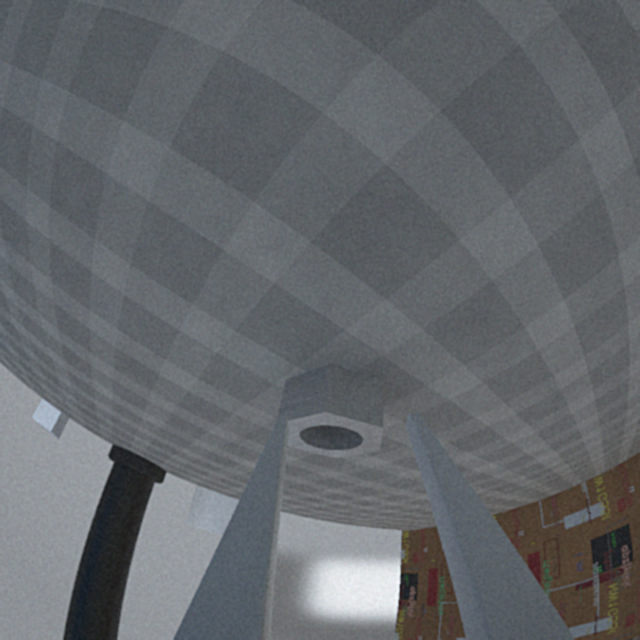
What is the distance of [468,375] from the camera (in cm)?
10.0

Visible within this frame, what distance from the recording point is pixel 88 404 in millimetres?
194

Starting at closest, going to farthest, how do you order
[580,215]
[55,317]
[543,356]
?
[580,215]
[543,356]
[55,317]

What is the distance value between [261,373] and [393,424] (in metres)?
0.07

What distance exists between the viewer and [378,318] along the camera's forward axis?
0.09m

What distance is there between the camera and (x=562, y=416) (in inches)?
4.75

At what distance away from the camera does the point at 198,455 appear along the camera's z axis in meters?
0.22

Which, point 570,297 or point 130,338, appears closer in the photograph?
point 570,297

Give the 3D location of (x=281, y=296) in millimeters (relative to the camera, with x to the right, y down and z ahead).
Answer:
(-11, -7, 84)

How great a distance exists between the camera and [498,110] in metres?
0.04

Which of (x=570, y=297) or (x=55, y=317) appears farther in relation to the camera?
(x=55, y=317)

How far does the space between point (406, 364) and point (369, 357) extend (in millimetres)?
14

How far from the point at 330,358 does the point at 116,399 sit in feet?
0.57

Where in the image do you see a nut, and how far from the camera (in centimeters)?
(335, 406), 9.0 centimeters

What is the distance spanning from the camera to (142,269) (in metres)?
0.08

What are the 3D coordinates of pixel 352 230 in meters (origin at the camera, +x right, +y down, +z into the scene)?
(0.008, -0.022, 0.067)

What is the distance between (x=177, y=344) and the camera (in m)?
0.11

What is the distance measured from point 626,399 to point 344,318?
213 mm
